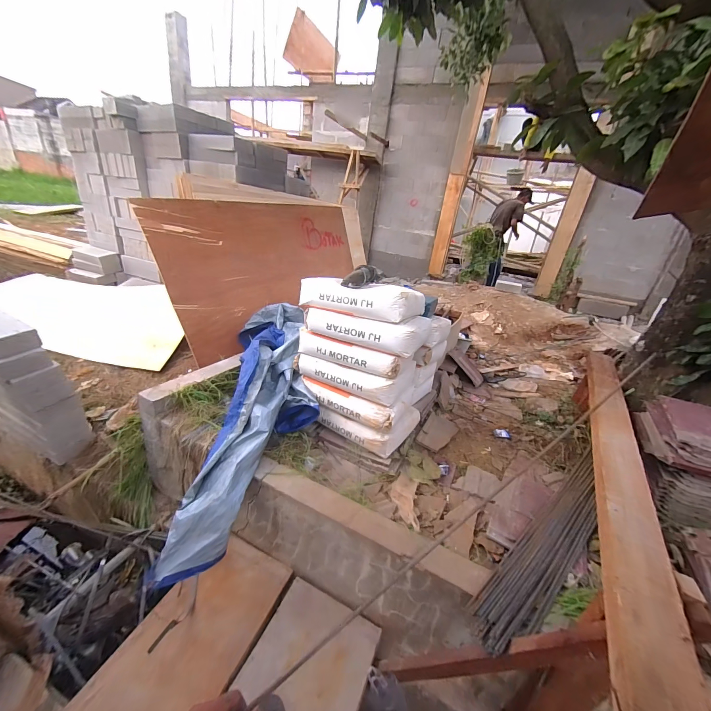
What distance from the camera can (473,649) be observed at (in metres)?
1.029

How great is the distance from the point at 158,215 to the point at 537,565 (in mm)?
2487

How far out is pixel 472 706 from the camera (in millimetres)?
1074

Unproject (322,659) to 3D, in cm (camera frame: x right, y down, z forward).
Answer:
(-11.6, 106.1, 108.3)

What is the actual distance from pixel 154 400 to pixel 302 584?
1071 mm

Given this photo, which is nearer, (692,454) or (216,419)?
(692,454)

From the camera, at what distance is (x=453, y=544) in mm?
1130

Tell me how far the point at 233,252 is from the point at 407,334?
1626 millimetres

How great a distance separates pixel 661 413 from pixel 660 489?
0.977 feet

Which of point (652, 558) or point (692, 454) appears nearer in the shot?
point (652, 558)

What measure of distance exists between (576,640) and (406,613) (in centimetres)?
57.0

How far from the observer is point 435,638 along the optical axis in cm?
110.2

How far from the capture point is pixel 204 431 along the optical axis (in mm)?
1454

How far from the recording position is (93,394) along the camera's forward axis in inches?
83.96

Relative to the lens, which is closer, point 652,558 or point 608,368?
point 652,558

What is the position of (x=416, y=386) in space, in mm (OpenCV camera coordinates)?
(324, 166, 1653)

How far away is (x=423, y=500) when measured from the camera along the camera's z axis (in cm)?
129.7

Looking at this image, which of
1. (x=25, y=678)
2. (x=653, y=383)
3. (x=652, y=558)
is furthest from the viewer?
(x=653, y=383)

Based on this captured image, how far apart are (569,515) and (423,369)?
2.823ft

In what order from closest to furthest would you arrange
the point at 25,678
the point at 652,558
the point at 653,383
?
the point at 652,558, the point at 25,678, the point at 653,383

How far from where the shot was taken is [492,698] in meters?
1.068

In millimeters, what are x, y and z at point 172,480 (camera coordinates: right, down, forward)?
(-959, 657, 1630)

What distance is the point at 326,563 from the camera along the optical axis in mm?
1256
